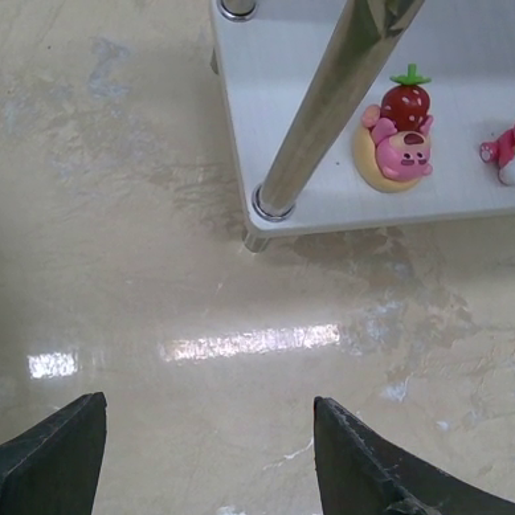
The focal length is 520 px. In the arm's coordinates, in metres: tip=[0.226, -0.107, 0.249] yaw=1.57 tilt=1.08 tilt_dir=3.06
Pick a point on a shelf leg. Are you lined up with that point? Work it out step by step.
Shelf leg: at (370, 27)
Spot straight below the gripper: (173, 430)
Gap right in the image ≈ 0.060 m
Gap up in the image ≈ 0.141 m
Image right, in the arm's axes = (cos(yaw), sin(yaw)) = (cos(1.57), sin(1.57)) = (0.001, 1.000)
Image up, in the arm's axes = (-sin(yaw), cos(yaw)) = (-1.000, 0.001)
Move = gap right × image right + gap up × image up = 0.060 × (0.001, 1.000) + 0.141 × (-1.000, 0.001) = (-0.141, 0.060) m
New position = tip + move = (0.226, -0.107) + (-0.141, 0.060) = (0.085, -0.047) m
Length of the move = √((-0.141)² + 0.060²) = 0.153 m
Lined up (within 0.02 m)? 0.153 ≥ 0.02, so no
